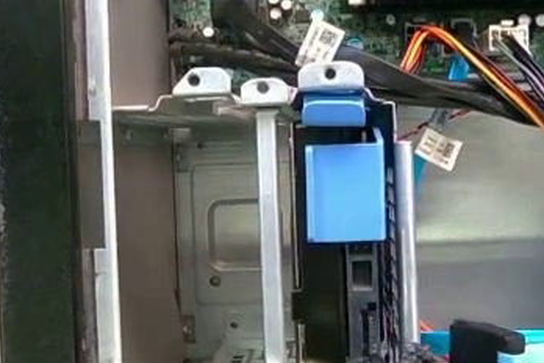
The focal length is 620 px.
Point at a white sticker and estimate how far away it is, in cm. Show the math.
Location: (436, 149)
Endpoints: (419, 140), (457, 157)
Size in pixels = sqrt((457 - 419)^2 + (157 - 140)^2) = 42 px
True size: about 1.8 cm
Depth = focal length * true size / size in pixels = 620 * 1.8 / 42 = 26.6 cm
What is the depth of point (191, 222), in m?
0.316
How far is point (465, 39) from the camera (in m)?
0.273
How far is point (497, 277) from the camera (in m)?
0.323
